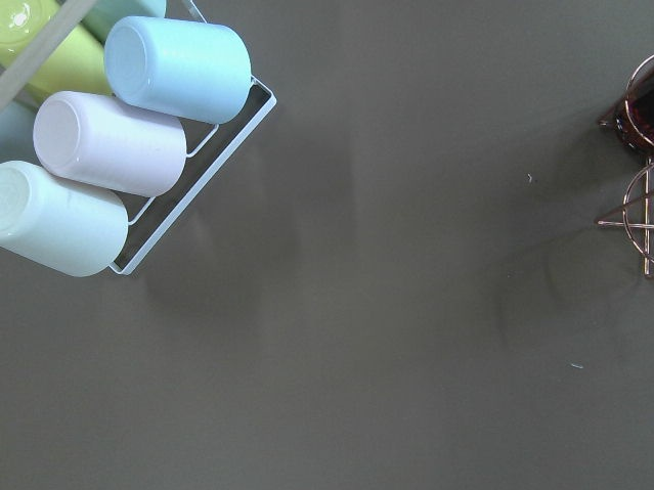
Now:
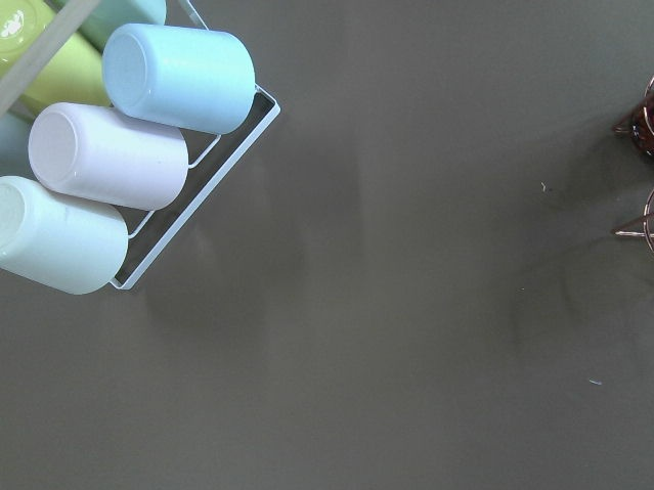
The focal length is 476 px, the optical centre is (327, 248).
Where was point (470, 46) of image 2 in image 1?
[461, 41]
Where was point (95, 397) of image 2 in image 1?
[96, 377]
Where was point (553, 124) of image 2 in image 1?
[540, 117]
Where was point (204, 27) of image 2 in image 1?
[202, 20]
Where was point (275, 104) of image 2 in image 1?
[272, 96]
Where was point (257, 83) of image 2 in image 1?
[253, 75]
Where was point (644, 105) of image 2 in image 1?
[626, 99]
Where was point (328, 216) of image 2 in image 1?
[321, 204]
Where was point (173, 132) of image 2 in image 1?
[172, 121]
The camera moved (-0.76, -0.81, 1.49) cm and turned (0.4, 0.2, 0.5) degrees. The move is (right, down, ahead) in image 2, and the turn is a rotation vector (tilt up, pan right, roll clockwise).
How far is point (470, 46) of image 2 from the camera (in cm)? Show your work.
Same point in image 1: (461, 41)
Lens distortion: small
With the camera's turn undone = (461, 41) rotated by (-0.4, -0.2, -0.5) degrees = (457, 44)
Shift in x = 457 - 470 = -13 px
Pixels from centre = 457 - 327 = 130 px
Depth = (focal length · move right - pixels from centre · move ahead) / shift = (476 · (-0.76) - 130 · 1.49) / (-13) = (-361.76 - 193.7) / (-13) = -555.46 / (-13) = 42.7 cm
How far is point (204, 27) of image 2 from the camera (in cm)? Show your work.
Same point in image 1: (202, 20)
Lens distortion: small
With the camera's turn undone = (202, 20) rotated by (-0.4, -0.2, -0.5) degrees = (199, 25)
Shift in x = 199 - 204 = -5 px, too small to triangulate
Depth ≈ 38.3 cm
